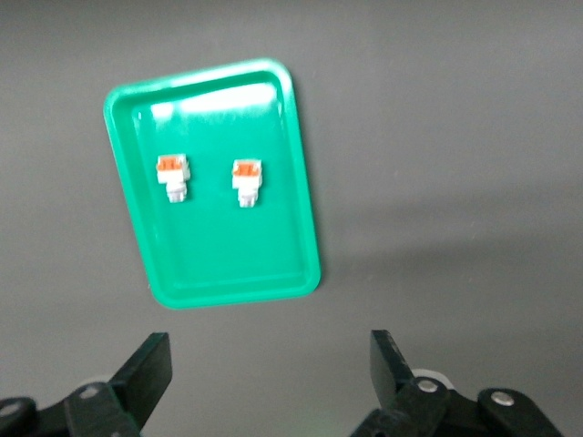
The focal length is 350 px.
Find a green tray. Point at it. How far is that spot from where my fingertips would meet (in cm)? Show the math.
Where the fingertips would meet: pixel (272, 355), depth ~ 16.4 cm
Green tray: pixel (211, 250), depth ~ 55.1 cm
Forward = object depth - fingertip depth = 55.1 - 16.4 = 38.7 cm
Right of the fingertips ~ -11.8 cm
Down from the fingertips ~ -1.8 cm
Distance = sqrt(forward**2 + right**2 + down**2) = sqrt(38.7**2 + (-11.8)**2 + (-1.8)**2) = 40.5 cm
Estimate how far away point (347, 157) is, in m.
0.496
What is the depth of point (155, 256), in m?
0.542
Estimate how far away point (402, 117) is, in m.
0.475
